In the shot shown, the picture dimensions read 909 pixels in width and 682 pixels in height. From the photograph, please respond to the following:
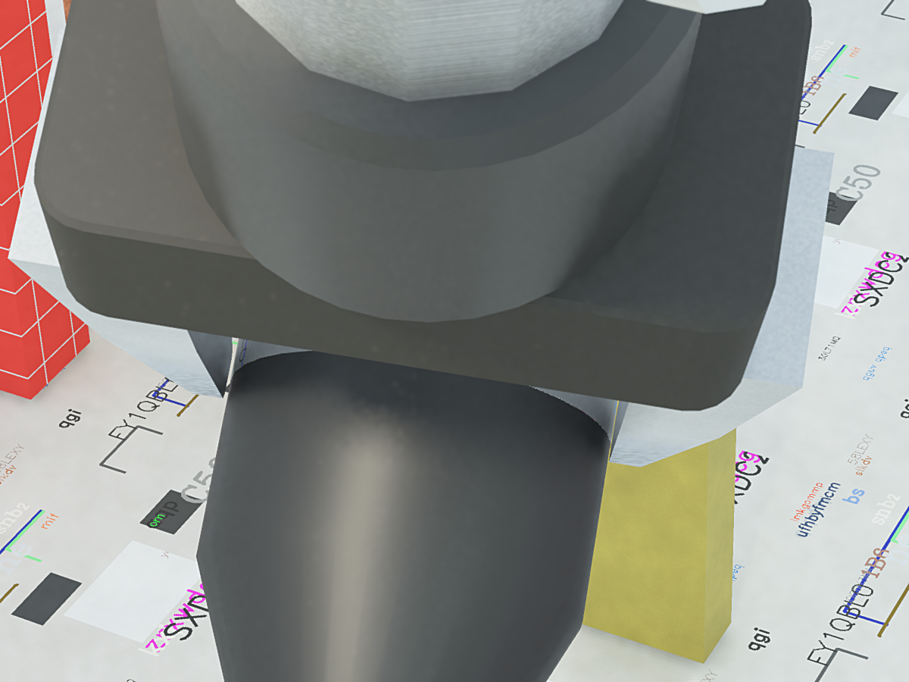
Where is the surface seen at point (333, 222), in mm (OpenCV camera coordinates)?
(-16, -15, 391)

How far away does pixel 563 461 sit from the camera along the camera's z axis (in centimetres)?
56.8

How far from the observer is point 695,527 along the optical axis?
6.061 feet

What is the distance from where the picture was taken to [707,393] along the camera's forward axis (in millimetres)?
456

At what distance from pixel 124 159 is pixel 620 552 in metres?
1.475

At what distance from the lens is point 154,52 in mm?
438

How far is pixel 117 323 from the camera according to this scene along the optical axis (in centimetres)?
51.6

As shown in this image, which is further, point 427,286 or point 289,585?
point 289,585

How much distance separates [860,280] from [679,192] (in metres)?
1.831

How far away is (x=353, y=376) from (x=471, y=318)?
0.139 metres

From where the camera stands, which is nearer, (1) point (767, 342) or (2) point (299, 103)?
(2) point (299, 103)

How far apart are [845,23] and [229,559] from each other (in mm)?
2036

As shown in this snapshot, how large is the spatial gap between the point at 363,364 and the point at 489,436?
0.089 ft

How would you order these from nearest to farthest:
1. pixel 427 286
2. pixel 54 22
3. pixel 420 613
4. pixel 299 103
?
pixel 299 103 < pixel 427 286 < pixel 420 613 < pixel 54 22

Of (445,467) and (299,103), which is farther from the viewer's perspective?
(445,467)

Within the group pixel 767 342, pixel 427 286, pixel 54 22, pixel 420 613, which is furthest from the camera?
pixel 54 22

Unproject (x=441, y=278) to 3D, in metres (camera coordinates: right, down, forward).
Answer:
(-0.002, -0.008, 0.406)

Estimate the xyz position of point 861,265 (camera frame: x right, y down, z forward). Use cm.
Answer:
(30.5, -5.7, 225.9)

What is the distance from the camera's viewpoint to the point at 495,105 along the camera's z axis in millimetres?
367

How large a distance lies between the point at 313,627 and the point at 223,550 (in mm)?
26

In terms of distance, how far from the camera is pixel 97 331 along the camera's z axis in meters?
0.527

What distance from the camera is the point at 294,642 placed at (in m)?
0.554

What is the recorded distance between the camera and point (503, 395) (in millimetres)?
561
